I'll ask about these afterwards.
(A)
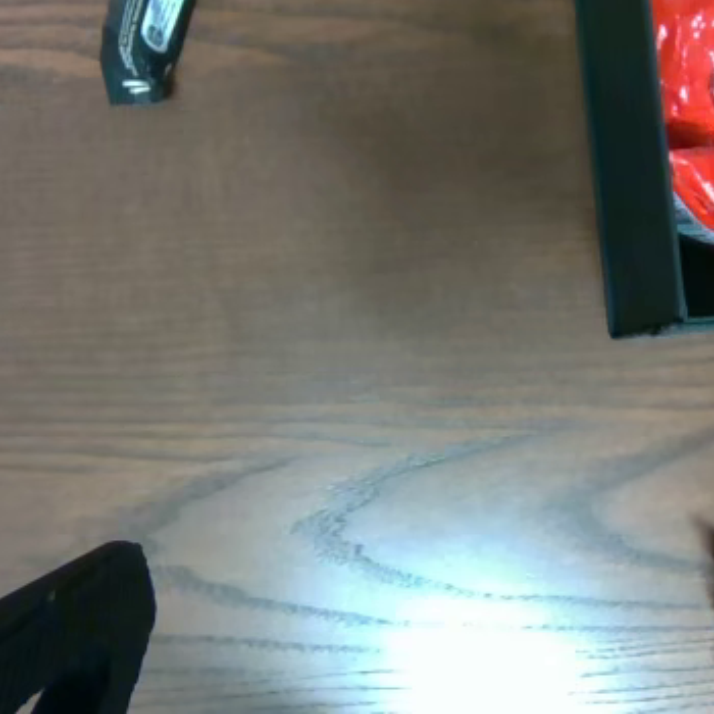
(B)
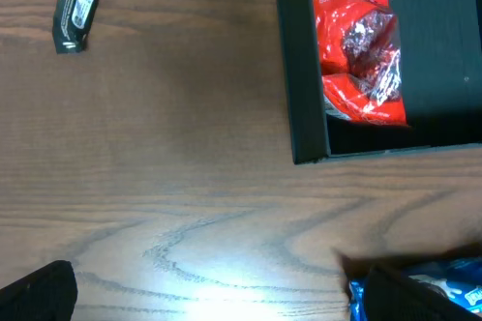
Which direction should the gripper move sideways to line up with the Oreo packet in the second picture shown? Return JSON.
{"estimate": "left"}
